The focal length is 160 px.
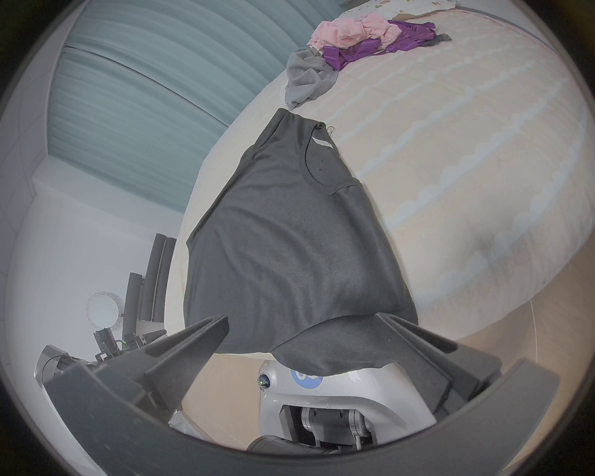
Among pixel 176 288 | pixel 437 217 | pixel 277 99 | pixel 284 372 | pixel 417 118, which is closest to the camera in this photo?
pixel 437 217

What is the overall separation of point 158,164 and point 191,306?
2.113 meters

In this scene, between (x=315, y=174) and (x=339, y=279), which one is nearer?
(x=339, y=279)

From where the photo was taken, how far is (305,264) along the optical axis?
190mm

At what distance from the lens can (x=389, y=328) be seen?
0.237 ft

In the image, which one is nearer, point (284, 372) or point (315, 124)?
point (315, 124)

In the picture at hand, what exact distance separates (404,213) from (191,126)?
6.385 ft

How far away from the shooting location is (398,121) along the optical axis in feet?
0.538

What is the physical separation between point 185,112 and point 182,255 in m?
1.463

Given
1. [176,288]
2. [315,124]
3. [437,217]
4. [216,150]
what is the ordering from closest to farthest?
[437,217], [315,124], [176,288], [216,150]

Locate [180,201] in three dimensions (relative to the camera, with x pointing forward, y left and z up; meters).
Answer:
(2.109, 1.805, 0.555)

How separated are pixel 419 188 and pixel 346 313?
142 millimetres

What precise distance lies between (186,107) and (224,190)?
1.492 m

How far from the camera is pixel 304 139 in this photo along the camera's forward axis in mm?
274

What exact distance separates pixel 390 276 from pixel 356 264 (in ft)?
0.112

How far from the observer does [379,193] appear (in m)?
0.162

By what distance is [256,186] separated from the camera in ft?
1.108

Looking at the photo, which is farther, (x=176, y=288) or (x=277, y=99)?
(x=176, y=288)

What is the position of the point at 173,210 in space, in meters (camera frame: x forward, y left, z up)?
(2.180, 2.015, 0.437)

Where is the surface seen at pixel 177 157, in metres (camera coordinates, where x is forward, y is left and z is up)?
(1.490, 1.417, 0.940)

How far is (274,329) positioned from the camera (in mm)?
190

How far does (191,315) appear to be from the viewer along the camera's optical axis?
379 millimetres

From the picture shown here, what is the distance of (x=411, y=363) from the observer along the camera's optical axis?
0.051 m
